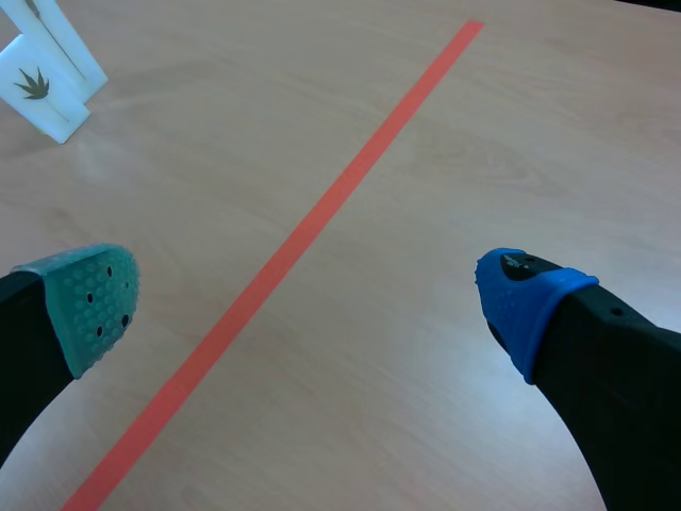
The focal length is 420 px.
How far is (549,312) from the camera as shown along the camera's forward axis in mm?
85

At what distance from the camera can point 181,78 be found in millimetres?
487

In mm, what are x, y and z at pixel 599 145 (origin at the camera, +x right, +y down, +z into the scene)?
(222, -95, 361)

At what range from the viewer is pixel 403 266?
0.326 metres

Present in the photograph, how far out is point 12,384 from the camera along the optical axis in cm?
7.6

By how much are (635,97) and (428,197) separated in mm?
226

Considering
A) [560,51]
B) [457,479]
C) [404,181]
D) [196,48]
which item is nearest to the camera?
[457,479]

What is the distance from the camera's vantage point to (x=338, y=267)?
0.332m

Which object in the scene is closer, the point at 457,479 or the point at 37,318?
the point at 37,318

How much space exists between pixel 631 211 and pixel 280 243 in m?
0.283

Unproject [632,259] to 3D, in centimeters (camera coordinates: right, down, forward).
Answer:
(21.1, 0.4, 30.5)

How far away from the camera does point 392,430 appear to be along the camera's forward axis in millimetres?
268

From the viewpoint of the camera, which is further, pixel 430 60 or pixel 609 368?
pixel 430 60

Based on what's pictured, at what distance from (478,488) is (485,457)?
0.059ft

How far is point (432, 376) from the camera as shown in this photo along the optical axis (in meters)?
0.281

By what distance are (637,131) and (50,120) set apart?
57.3 centimetres

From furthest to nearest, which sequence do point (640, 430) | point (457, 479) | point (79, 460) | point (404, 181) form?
1. point (404, 181)
2. point (79, 460)
3. point (457, 479)
4. point (640, 430)

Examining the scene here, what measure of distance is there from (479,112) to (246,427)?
342mm

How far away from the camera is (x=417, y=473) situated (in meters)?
0.253

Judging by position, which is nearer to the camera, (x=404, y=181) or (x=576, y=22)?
(x=404, y=181)

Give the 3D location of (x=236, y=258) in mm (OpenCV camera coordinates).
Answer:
(-92, 4, 349)

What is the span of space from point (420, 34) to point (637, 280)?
35.3 centimetres

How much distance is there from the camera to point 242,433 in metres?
0.278
